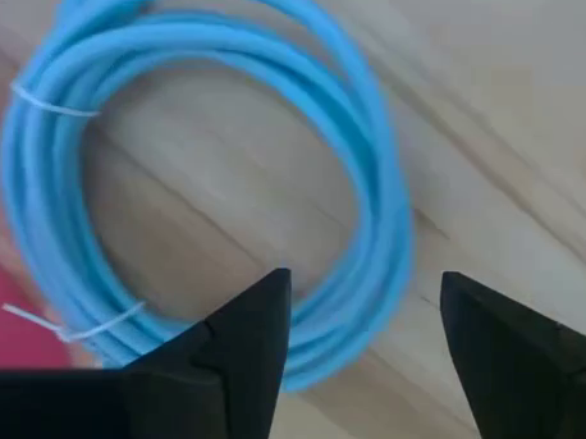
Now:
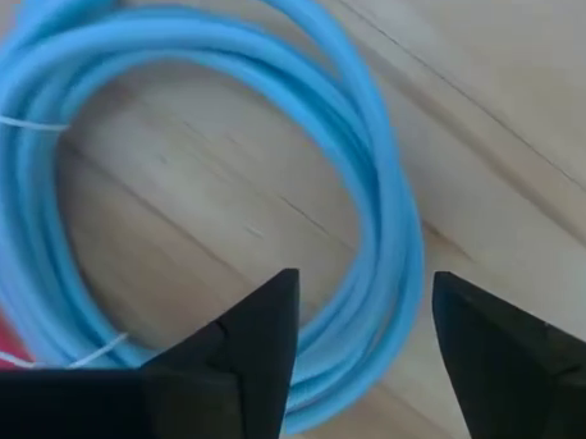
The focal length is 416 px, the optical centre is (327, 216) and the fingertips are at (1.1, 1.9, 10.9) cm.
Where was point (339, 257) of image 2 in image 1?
[337, 236]
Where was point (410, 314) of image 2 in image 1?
[400, 287]
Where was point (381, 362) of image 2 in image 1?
[373, 328]
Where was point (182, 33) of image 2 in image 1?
[203, 36]
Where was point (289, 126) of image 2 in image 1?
[298, 119]
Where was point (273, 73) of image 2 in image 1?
[284, 72]
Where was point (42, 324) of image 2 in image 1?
[73, 289]
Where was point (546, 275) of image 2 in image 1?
[515, 257]
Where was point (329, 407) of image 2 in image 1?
[325, 368]
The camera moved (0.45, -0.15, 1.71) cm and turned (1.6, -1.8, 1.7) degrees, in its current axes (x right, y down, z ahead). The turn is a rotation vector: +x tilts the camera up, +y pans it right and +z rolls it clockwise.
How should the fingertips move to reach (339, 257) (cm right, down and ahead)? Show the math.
Match in image 1: (337, 236)
Lens distortion: small
Without the rotation = (337, 236) rotated by (-1.6, 1.8, -1.7) degrees = (351, 247)
Shift in x = 351 − 339 = 12 px
Pixels from centre = 351 − 327 = 24 px
Depth = (focal length × move right − pixels from centre × move ahead) / shift = (416 × 0.45 − 24 × 1.71) / 12 = (187.2 − 41.04) / 12 = 146.16 / 12 = 12.2 cm
Right of the camera = (x − centre x) × depth / focal length = (339 − 327) × 12.2 / 416 = 0.4 cm
Down from the camera = (y − centre y) × depth / focal length = (257 − 216) × 12.2 / 416 = 1.2 cm
Offset = (right, down, depth) − fingertips = (0.4, 1.2, 12.2) − (1.1, 1.9, 10.9) = (-0.7, -0.7, 1.3) cm
Between the fingers? maybe
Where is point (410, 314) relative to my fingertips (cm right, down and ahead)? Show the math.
Match in image 1: (400, 287)
Lens distortion: small
Without the rotation = (400, 287) rotated by (-1.6, 1.8, -1.7) degrees = (416, 297)
Shift in y = 297 − 314 = -17 px
Pixels from centre = 297 − 216 = 81 px
Depth = (focal length × move down − pixels from centre × move ahead) / shift = (416 × (-0.15) − 81 × 1.71) / (-17) = (-62.4 − 138.51) / (-17) = -200.91 / (-17) = 11.8 cm
Right of the camera = (x − centre x) × depth / focal length = (410 − 327) × 11.8 / 416 = 2.4 cm
Down from the camera = (y − centre y) × depth / focal length = (314 − 216) × 11.8 / 416 = 2.8 cm
Offset = (right, down, depth) − fingertips = (2.4, 2.8, 11.8) − (1.1, 1.9, 10.9) = (1.3, 0.9, 0.9) cm
Between the fingers? maybe
